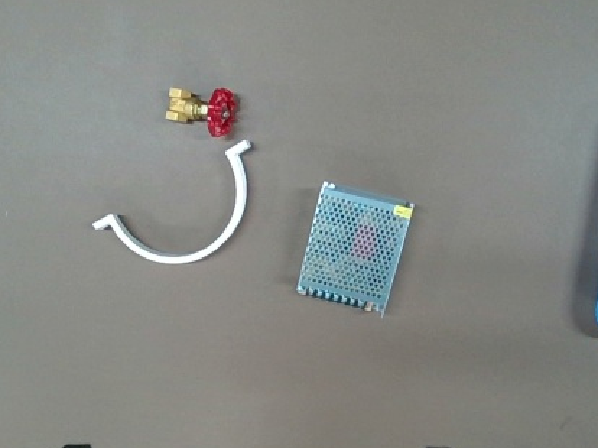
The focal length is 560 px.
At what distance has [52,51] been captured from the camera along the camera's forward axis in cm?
63.5

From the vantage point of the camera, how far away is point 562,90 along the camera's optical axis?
24.28 inches

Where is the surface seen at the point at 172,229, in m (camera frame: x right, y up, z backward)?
(-0.146, -0.006, -0.647)

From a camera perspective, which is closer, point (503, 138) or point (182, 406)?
point (503, 138)

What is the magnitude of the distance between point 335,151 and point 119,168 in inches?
9.73

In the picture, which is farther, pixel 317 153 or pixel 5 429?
pixel 5 429

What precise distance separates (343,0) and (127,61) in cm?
24.5

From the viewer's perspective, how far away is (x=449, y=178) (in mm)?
629

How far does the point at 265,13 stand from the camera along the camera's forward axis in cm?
62.2

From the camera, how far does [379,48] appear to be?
621 millimetres

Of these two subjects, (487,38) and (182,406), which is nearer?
(487,38)

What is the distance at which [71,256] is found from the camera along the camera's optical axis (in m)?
0.655

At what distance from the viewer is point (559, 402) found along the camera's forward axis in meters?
0.646

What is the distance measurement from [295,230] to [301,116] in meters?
0.127

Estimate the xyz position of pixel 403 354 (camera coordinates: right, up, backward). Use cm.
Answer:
(12.3, -15.4, -64.8)

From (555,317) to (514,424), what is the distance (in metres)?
0.136

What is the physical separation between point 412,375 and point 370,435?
0.091 metres

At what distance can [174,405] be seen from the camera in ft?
2.183

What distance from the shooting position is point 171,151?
0.639m

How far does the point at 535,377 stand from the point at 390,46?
1.351 feet

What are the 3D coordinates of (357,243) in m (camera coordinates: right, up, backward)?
(0.063, -0.022, -0.604)
